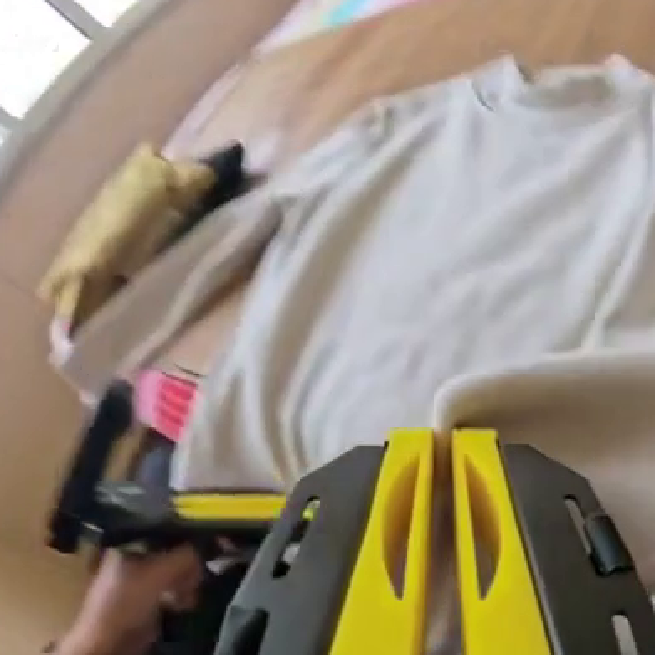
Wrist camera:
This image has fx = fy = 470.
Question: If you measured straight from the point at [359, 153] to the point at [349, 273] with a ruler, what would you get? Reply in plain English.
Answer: Straight-line distance, the point at [359, 153] to the point at [349, 273]: 18.9 centimetres.

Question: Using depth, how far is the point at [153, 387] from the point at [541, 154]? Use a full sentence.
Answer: distance from the point at [153, 387] to the point at [541, 154] is roughly 56.6 centimetres

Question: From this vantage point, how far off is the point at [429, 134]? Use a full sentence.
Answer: The scene depth at the point at [429, 134] is 54.5 centimetres.

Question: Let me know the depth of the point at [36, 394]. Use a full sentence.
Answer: From the viewpoint of this photo, the point at [36, 394] is 153.0 centimetres away.

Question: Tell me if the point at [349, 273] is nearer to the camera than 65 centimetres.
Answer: yes

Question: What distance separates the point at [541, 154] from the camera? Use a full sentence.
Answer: The distance from the camera to the point at [541, 154] is 42.9 centimetres.

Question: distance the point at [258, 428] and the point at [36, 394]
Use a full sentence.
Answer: The real-world distance between the point at [258, 428] and the point at [36, 394] is approximately 146.9 centimetres.

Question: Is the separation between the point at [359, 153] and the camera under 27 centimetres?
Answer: no

